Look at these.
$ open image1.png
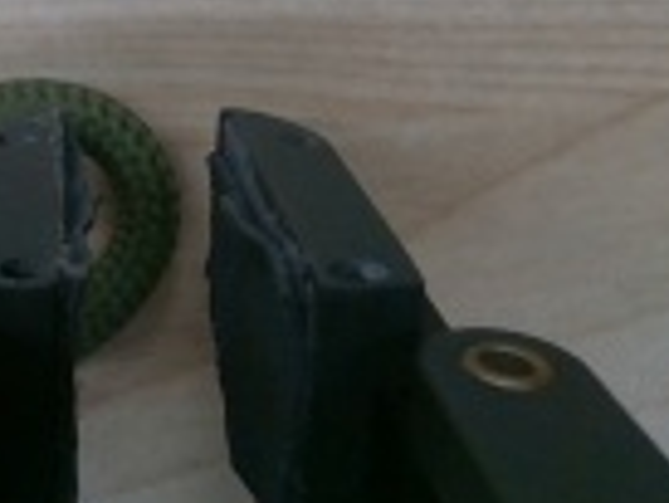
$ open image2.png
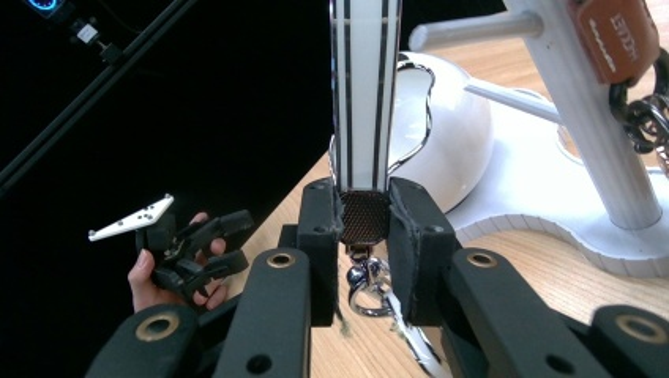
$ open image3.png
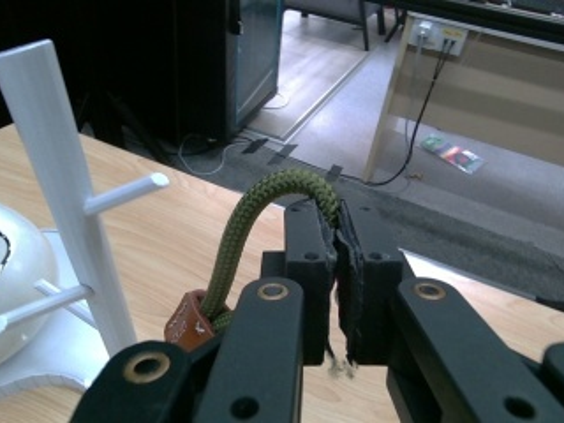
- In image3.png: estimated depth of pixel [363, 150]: 181.3 cm
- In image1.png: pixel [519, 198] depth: 12.5 cm
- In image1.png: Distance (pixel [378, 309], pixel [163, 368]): 5.2 cm
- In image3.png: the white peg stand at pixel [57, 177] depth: 16.3 cm
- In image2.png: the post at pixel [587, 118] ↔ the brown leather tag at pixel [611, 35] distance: 3.9 cm
